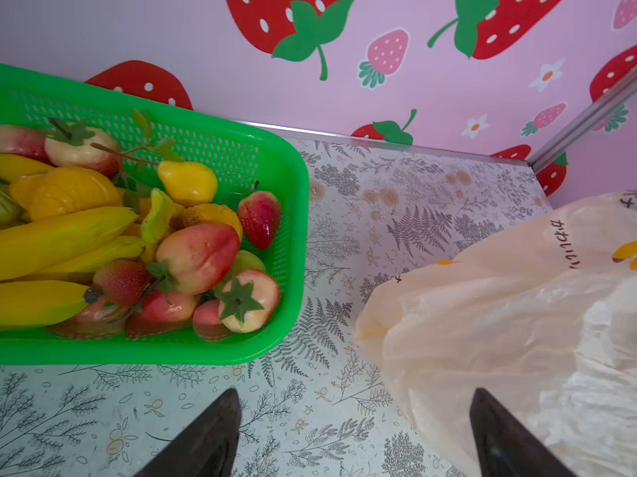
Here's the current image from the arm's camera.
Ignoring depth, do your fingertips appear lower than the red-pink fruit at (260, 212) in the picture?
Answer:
Yes.
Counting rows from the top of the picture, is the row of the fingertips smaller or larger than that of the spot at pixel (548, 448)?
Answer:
Smaller.
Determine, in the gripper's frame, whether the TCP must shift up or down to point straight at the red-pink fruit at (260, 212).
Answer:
Down.
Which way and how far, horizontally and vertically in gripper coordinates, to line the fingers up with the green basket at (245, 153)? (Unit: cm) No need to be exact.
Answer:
14cm left, 4cm up.
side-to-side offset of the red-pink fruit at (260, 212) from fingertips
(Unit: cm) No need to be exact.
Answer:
12cm left.
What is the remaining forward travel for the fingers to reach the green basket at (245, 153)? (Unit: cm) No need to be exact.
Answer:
31cm.
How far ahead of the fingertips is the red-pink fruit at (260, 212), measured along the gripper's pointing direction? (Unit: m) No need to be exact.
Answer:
0.27m.
